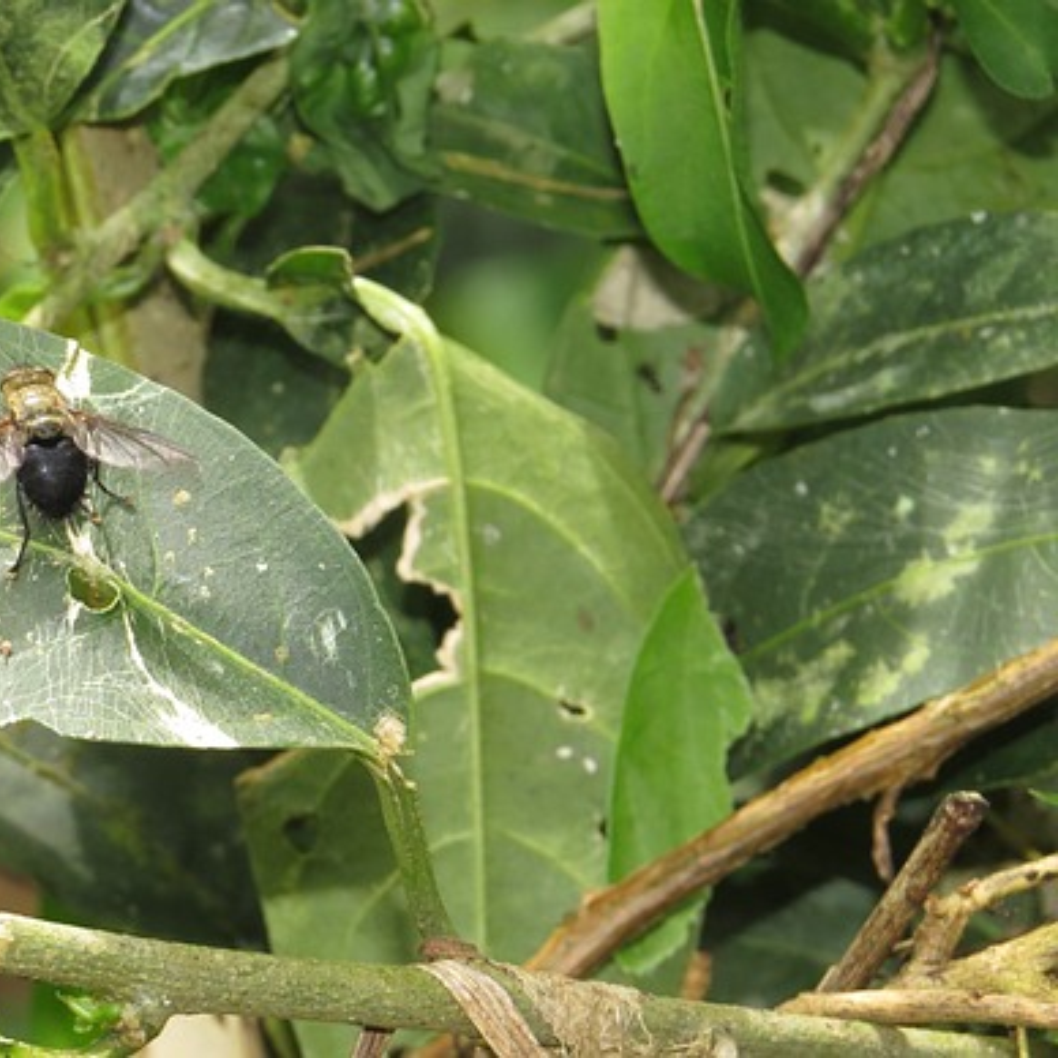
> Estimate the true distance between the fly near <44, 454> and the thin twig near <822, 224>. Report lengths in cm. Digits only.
9
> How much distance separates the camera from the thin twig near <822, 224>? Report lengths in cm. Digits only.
30
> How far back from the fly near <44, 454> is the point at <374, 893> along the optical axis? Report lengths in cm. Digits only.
4
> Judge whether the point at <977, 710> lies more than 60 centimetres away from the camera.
No.
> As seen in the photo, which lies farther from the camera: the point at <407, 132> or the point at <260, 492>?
point at <407, 132>
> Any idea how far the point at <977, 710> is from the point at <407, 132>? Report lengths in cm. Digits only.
7
